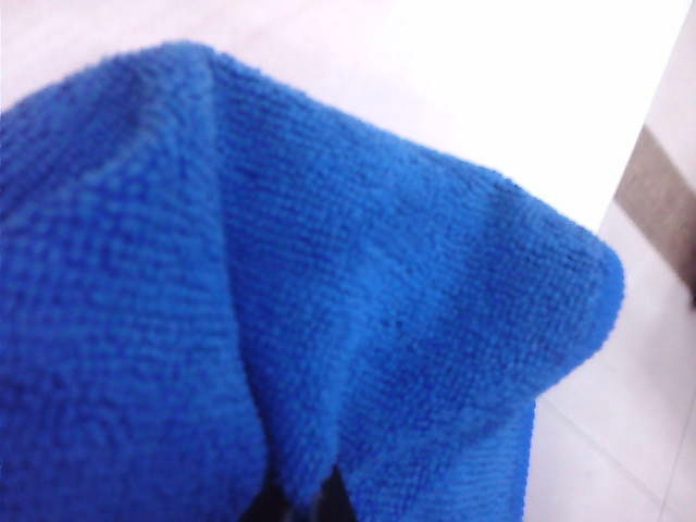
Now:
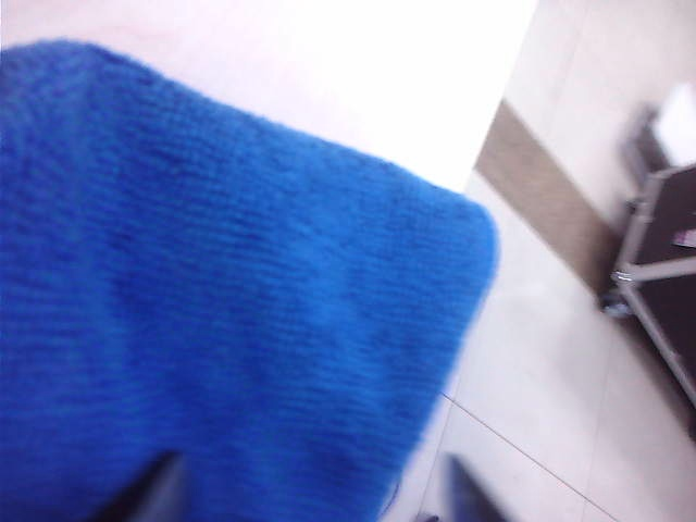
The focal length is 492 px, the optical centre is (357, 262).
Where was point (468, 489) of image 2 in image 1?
on the gripper
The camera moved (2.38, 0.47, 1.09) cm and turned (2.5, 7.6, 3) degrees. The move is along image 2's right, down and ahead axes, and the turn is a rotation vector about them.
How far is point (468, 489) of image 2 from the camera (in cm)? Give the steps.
In image 1: it moves with the camera, so can't triangulate
Depth ≈ 8.4 cm
